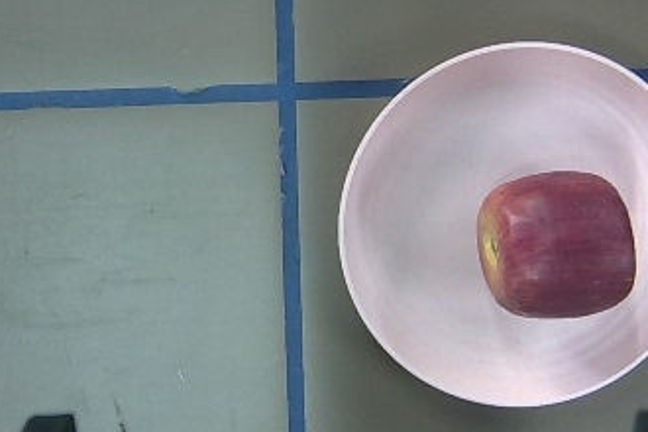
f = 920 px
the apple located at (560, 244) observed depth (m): 0.434
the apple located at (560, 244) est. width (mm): 75
